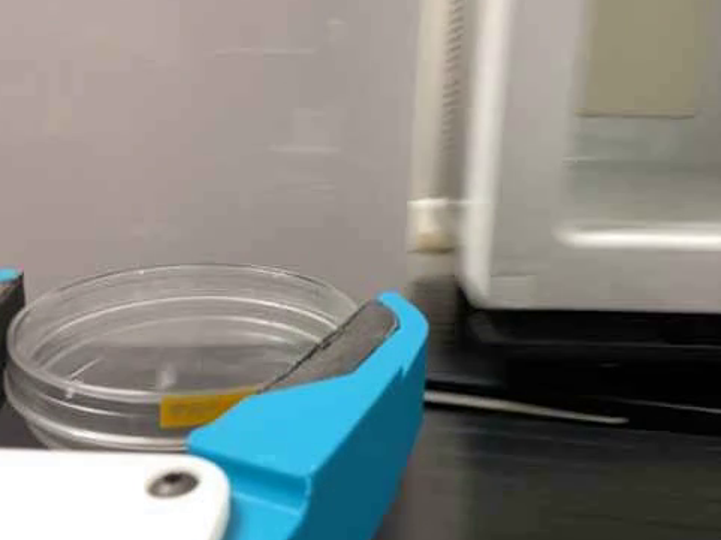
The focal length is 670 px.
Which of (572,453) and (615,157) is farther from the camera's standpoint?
(615,157)

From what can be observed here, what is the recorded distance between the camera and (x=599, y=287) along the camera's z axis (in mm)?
295

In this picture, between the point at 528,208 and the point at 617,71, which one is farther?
the point at 617,71

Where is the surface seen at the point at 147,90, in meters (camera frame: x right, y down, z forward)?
(-0.098, -0.083, 0.313)

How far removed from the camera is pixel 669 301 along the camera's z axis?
296 millimetres

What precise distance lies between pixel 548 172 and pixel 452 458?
123 millimetres

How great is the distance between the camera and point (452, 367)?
12.65 inches

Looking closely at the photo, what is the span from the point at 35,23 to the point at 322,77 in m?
0.134

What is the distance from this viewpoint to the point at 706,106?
0.510 m

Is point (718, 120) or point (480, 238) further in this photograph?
point (718, 120)

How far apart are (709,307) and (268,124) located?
21.4 cm

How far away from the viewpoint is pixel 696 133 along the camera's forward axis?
51.7 cm

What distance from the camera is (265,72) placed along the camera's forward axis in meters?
0.303

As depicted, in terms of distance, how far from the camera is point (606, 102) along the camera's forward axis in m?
0.522

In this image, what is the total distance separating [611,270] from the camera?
0.292 meters

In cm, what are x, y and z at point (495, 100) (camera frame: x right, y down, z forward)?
(5.5, -6.9, 27.1)

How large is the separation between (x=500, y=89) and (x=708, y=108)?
1.063 ft

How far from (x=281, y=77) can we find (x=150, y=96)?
0.206 feet

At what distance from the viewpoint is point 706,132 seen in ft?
1.689

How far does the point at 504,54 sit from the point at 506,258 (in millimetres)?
85

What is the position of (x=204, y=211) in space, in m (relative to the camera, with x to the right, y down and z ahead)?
(-0.075, -0.028, 0.327)
